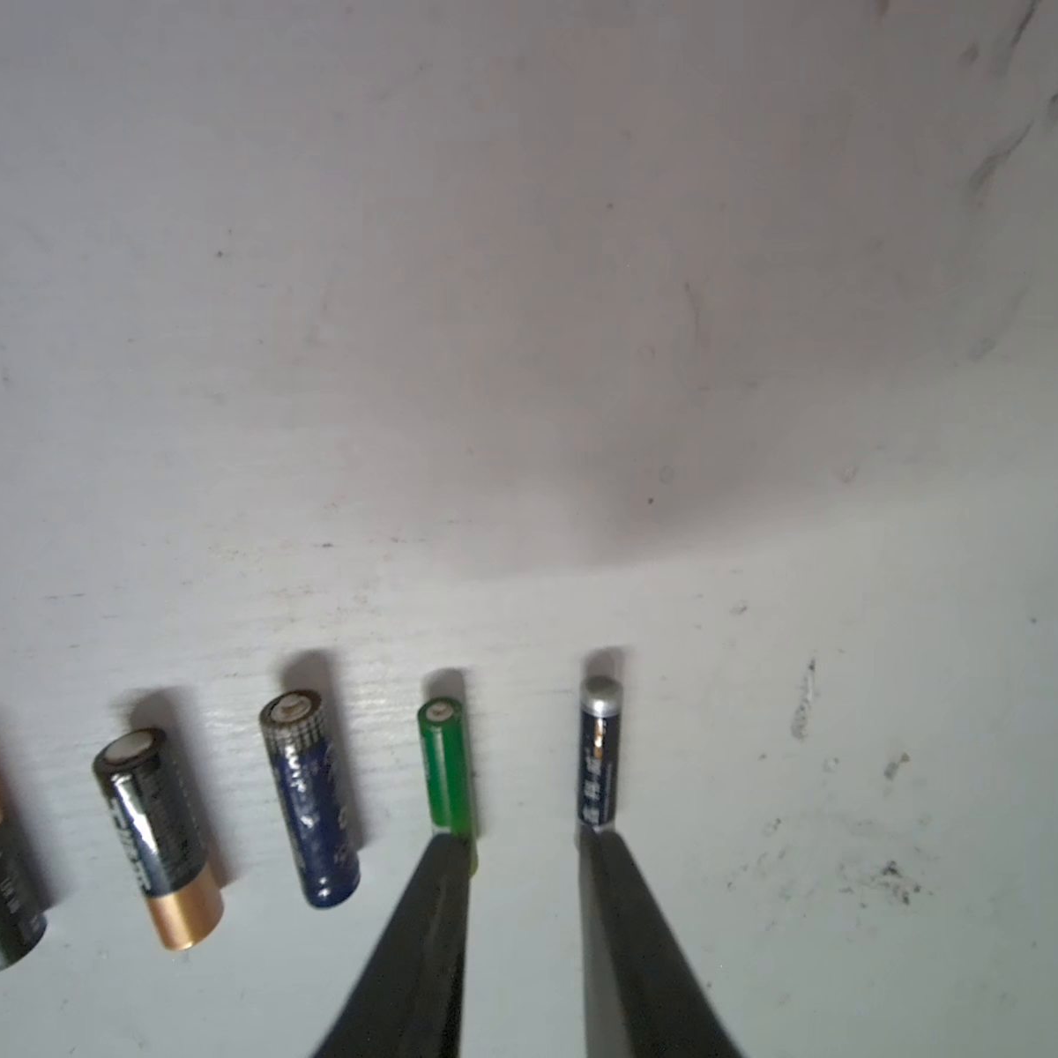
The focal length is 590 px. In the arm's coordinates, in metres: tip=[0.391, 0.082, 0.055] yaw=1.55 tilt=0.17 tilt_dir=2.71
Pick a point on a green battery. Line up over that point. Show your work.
Green battery: at (443, 711)
Where the gripper would land: (506, 698)
Offset right in the image ≈ -0.014 m
Offset up in the image ≈ 0.002 m
Image right, in the arm's axes = (cos(yaw), sin(yaw)) = (cos(1.55), sin(1.55)) = (0.021, 1.000)
Image up, in the arm's axes = (-sin(yaw), cos(yaw)) = (-1.000, 0.021)
Move = offset right × image right + offset up × image up = -0.014 × (0.021, 1.000) + 0.002 × (-1.000, 0.021) = (-0.002, -0.014) m
Target = tip + move = (0.391, 0.082) + (-0.002, -0.014) = (0.389, 0.068) m
Length of the move = √((-0.002)² + (-0.014)²) = 0.014 m
Already lined up (within 0.02 m)? 0.014 < 0.02, so yes
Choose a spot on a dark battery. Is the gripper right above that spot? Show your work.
Dark battery: at (291, 721)
Where the gripper would land: (506, 698)
Offset right in the image ≈ -0.045 m
Offset up in the image ≈ 0.004 m
Image right, in the arm's axes = (cos(yaw), sin(yaw)) = (cos(1.55), sin(1.55)) = (0.021, 1.000)
Image up, in the arm's axes = (-sin(yaw), cos(yaw)) = (-1.000, 0.021)
Move = offset right × image right + offset up × image up = -0.045 × (0.021, 1.000) + 0.004 × (-1.000, 0.021) = (-0.005, -0.045) m
Target = tip + move = (0.391, 0.082) + (-0.005, -0.045) = (0.386, 0.037) m
Length of the move = √((-0.005)² + (-0.045)²) = 0.045 m
Lined up (within 0.02 m)? 0.045 ≥ 0.02, so no
